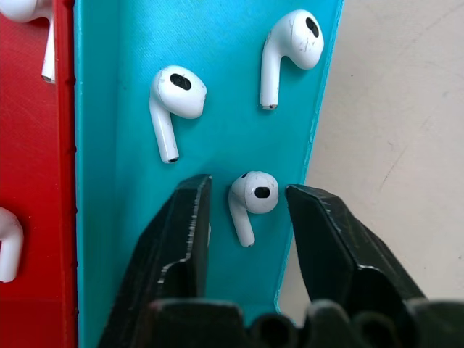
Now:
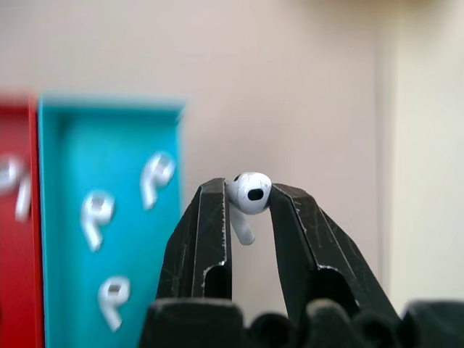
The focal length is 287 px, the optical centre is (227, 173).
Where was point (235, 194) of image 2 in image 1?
moved
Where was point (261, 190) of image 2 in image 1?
moved
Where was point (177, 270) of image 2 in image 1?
on the gripper
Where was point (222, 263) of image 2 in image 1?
on the gripper
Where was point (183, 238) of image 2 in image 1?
on the gripper
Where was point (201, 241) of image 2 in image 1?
on the gripper
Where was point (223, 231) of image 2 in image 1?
on the gripper
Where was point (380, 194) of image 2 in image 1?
out of view
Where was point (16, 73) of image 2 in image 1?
out of view
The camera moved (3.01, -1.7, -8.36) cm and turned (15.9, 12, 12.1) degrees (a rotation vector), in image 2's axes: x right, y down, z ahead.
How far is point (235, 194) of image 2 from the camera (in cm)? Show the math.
Match in image 1: it moved, so can't triangulate
Estimated depth ~ 9.8 cm
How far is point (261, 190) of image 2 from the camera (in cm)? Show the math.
Match in image 1: it moved, so can't triangulate
Estimated depth ~ 9.8 cm
